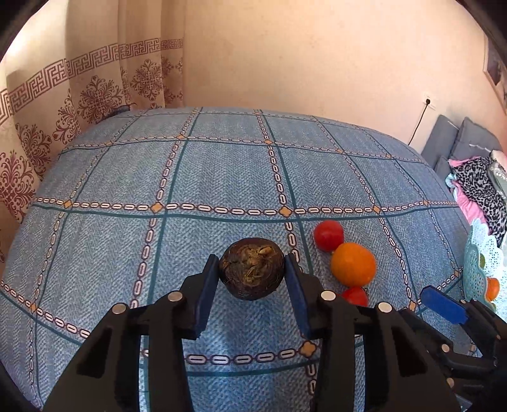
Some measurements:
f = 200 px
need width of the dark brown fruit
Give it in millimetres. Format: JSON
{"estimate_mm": 38}

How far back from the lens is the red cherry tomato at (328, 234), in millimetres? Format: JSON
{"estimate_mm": 158}

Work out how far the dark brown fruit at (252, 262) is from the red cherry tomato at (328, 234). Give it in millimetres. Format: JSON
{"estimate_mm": 84}

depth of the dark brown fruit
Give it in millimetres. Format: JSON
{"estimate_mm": 106}

